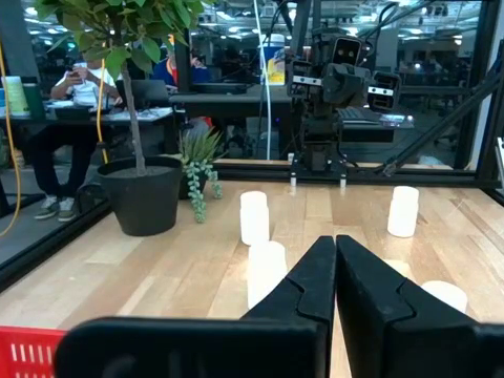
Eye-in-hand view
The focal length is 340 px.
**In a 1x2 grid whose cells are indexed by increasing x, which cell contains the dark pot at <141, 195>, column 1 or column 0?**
column 0

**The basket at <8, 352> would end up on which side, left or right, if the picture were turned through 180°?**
right

